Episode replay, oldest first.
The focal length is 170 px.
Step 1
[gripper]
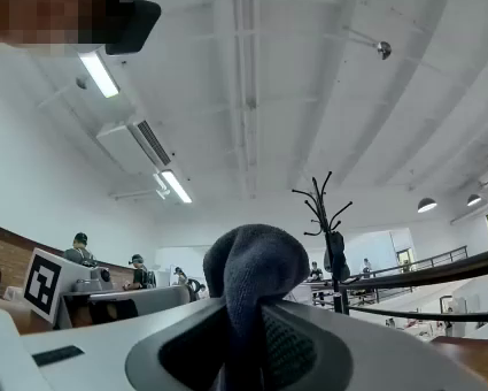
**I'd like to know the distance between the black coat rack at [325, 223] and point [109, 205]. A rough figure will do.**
4.5 metres.

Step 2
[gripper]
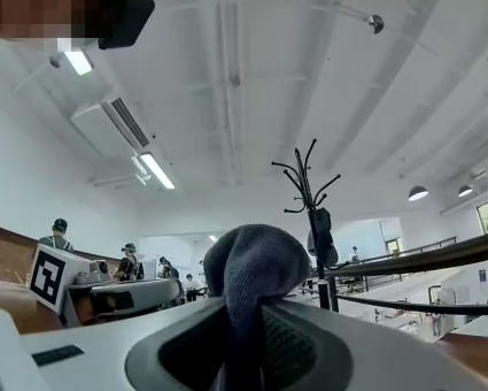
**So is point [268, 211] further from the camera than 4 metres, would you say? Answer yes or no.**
Yes.

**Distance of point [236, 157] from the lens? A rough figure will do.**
4.0 metres.

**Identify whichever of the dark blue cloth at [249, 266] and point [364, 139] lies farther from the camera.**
Point [364, 139].

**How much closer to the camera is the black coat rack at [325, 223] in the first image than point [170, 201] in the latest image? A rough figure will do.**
3.9 metres.

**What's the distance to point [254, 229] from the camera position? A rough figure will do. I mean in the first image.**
0.1 metres.

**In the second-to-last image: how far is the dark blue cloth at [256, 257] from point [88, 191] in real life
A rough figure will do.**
4.5 metres.

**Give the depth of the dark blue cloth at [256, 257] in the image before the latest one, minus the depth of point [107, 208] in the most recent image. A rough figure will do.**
-3.6 metres.

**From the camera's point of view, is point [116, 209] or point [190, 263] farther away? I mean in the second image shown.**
Point [190, 263].

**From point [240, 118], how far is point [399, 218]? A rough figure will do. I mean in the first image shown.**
5.6 metres.

